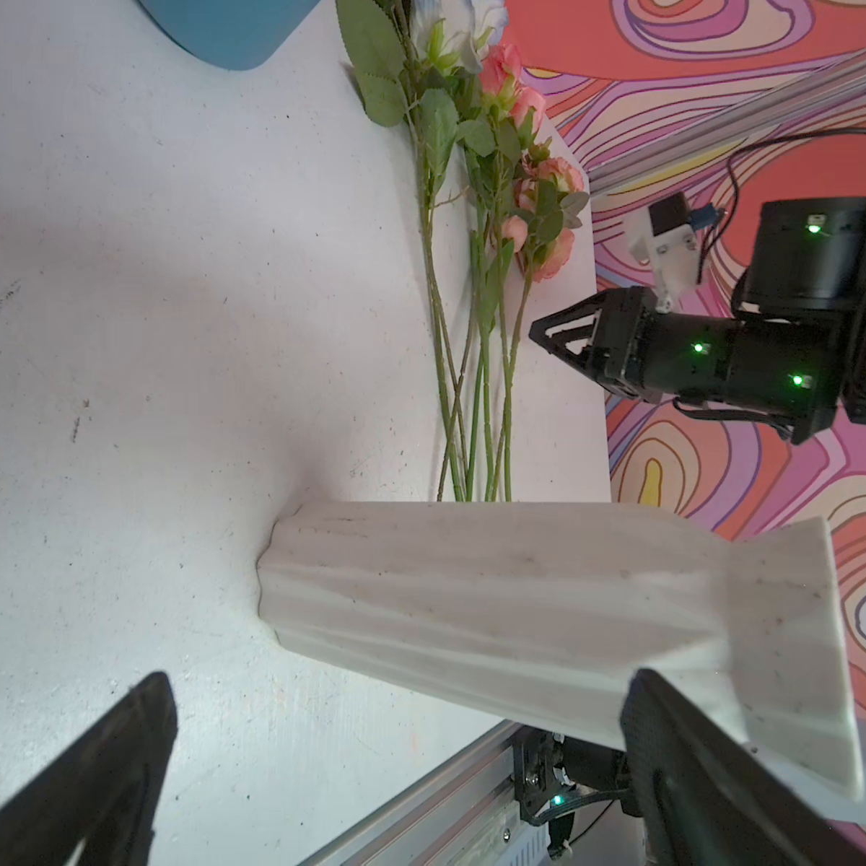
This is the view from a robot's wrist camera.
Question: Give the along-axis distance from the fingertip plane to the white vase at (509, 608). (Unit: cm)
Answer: 6.4 centimeters.

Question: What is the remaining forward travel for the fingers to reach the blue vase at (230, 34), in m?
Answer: Looks like 0.248 meters.

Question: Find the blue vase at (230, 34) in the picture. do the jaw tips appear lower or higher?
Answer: In the picture, the jaw tips appear lower than the blue vase at (230, 34).

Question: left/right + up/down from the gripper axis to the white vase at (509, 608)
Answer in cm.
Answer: Move 3.9 centimeters to the right and 4.4 centimeters down.

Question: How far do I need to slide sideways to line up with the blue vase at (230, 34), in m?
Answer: From here, 0.087 meters to the left.

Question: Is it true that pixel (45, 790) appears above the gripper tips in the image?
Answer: No.

